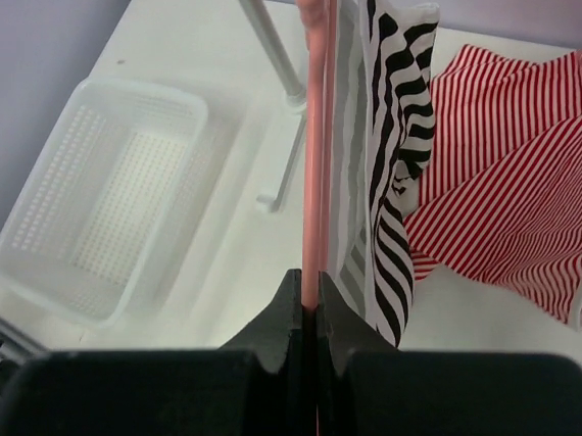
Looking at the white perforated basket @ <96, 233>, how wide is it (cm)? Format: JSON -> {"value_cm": 26.5}
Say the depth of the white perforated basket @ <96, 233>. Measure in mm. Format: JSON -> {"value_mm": 675}
